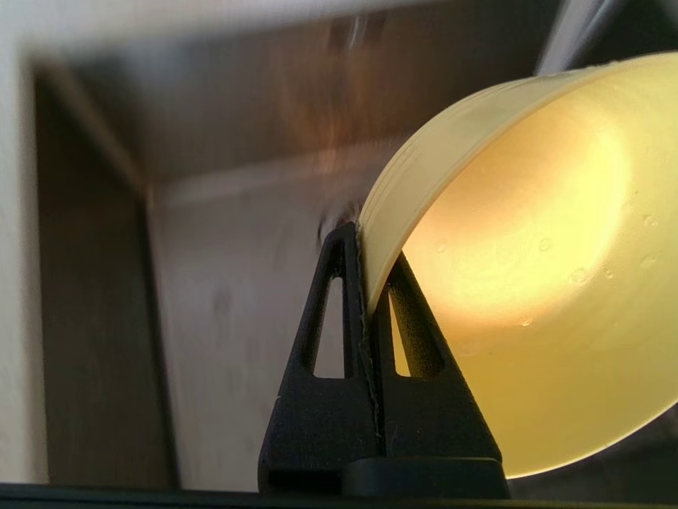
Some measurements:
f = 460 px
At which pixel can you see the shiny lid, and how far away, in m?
Not found

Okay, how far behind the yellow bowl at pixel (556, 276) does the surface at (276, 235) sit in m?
0.287 m

